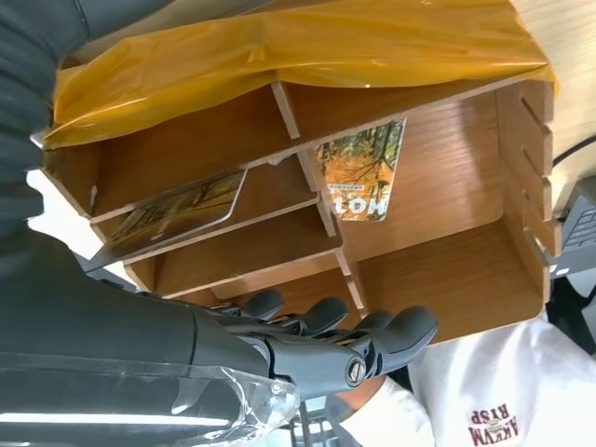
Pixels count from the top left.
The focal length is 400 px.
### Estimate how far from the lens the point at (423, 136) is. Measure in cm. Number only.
21.3

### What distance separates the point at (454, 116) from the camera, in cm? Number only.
20.6

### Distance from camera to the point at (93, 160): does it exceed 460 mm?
nope

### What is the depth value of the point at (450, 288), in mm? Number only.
234

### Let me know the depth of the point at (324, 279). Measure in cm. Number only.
26.4

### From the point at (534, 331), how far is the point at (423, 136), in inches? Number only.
29.0

